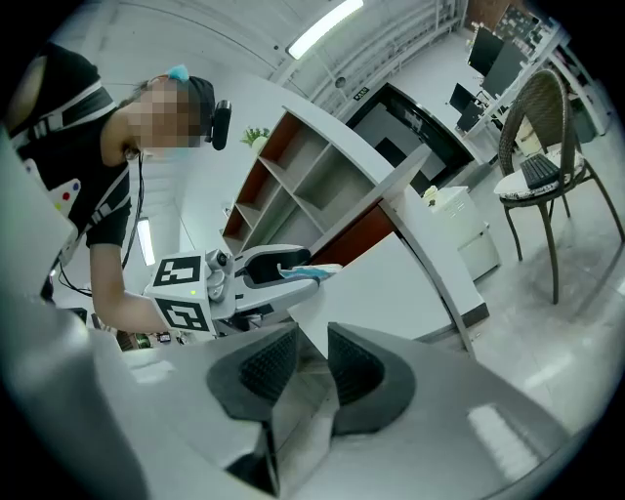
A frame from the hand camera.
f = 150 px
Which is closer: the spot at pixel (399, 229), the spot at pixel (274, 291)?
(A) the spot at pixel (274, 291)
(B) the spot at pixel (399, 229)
(A)
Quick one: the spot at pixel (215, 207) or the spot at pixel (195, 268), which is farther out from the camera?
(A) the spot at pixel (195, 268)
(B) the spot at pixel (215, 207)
(B)
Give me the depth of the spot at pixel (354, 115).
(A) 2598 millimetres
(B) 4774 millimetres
(A)
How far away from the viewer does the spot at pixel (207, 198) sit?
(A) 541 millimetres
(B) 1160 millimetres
(B)
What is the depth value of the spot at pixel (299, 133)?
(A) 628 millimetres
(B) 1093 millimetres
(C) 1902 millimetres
(A)
